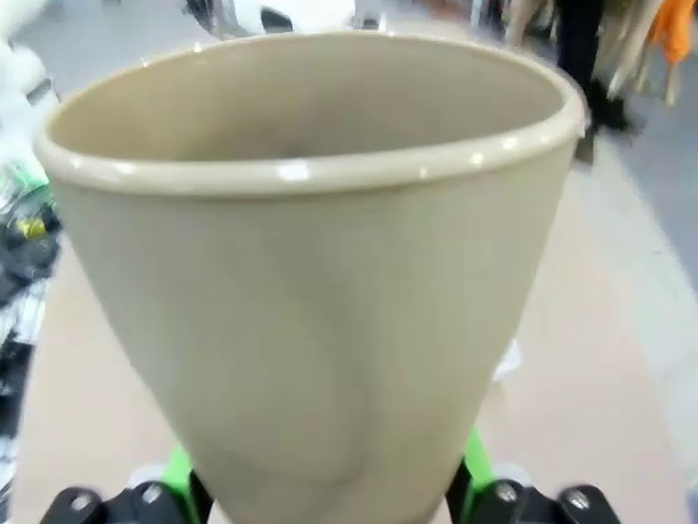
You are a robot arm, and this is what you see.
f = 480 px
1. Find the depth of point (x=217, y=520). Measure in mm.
Approximately 323 mm.
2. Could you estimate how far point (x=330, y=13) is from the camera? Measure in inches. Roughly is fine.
Approximately 13 in.
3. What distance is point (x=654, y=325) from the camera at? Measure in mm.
Approximately 1398 mm.
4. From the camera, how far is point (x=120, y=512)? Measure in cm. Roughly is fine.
Approximately 8 cm.
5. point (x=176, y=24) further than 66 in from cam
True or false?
True.
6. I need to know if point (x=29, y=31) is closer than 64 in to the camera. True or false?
False.
